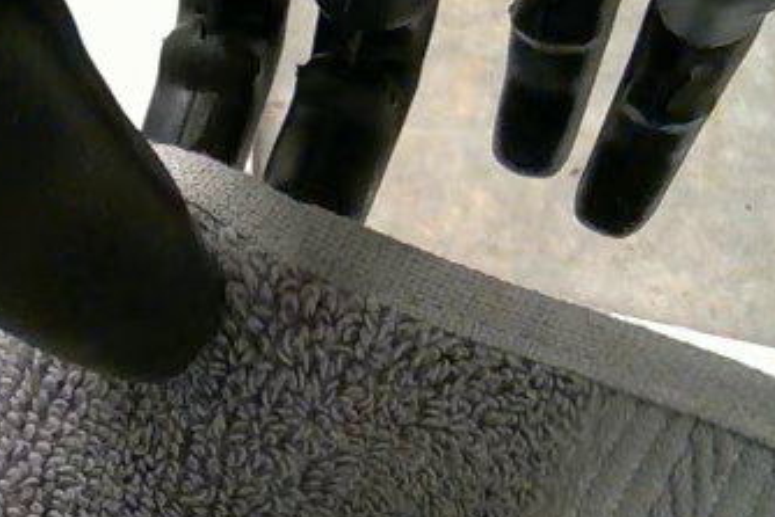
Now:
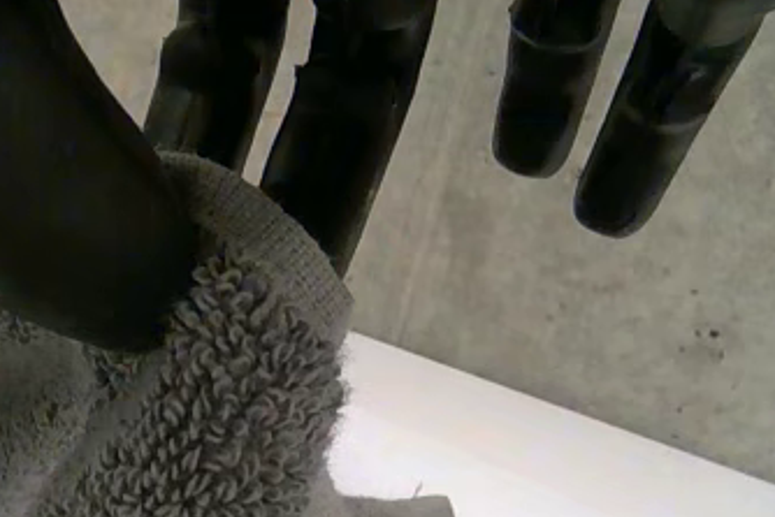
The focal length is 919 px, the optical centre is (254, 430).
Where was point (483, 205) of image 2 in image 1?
out of view
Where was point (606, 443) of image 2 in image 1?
out of view
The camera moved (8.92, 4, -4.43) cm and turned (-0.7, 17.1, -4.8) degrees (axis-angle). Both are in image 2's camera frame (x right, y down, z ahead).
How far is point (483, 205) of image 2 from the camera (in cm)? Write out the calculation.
Same point in image 1: out of view, so can't triangulate
Depth by eye ≈ 64.3 cm
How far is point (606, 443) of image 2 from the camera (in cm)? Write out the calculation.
Same point in image 1: out of view, so can't triangulate
Depth by eye ≈ 57.8 cm
